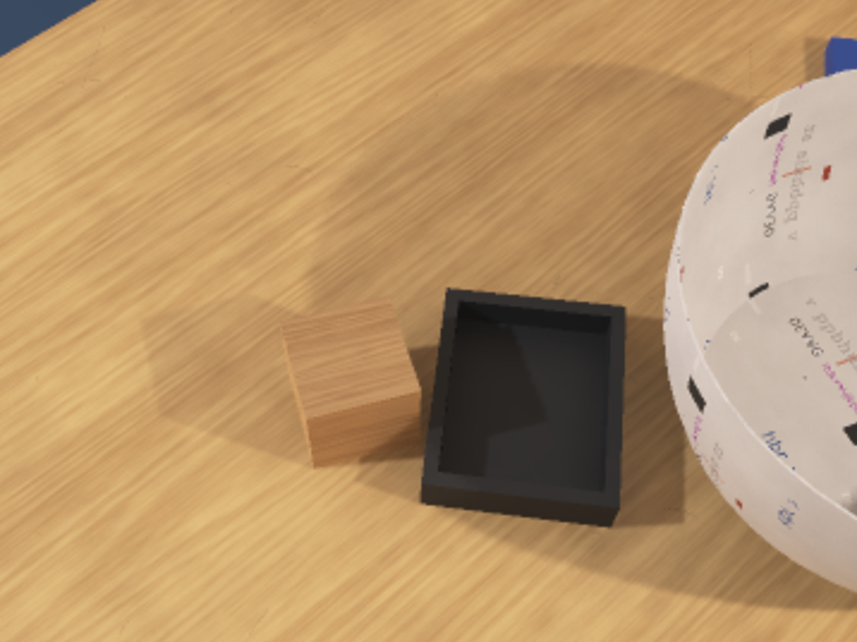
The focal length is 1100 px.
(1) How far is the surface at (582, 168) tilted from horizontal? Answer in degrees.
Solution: 0 deg
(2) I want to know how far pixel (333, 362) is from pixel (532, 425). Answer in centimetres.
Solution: 10.4 cm
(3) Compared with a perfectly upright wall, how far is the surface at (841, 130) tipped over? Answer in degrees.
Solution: 9 deg
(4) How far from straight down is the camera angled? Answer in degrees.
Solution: 32 deg
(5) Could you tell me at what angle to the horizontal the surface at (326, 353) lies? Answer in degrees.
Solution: 0 deg
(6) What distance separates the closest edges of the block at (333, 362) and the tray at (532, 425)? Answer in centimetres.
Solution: 0.4 cm
